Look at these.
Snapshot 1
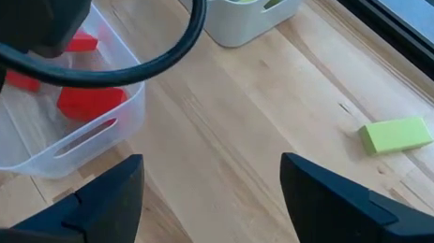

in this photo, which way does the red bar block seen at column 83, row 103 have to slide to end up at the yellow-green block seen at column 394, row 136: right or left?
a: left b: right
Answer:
b
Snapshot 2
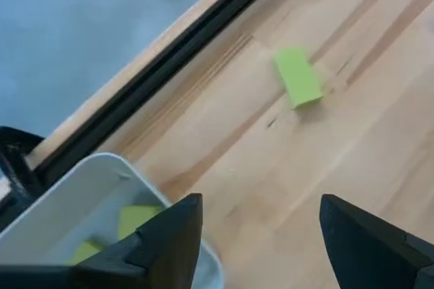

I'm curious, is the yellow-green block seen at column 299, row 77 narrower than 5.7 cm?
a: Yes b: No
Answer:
a
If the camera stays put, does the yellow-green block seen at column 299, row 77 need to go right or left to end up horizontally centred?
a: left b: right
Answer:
a
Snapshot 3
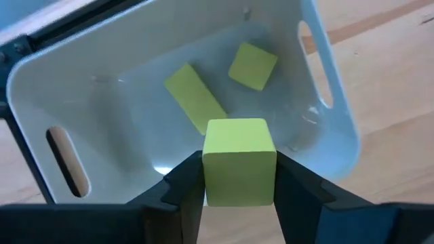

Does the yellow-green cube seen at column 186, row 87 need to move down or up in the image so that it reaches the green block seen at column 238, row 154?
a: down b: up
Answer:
a
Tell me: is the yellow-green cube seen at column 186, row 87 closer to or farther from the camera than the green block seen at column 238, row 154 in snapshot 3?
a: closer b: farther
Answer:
b
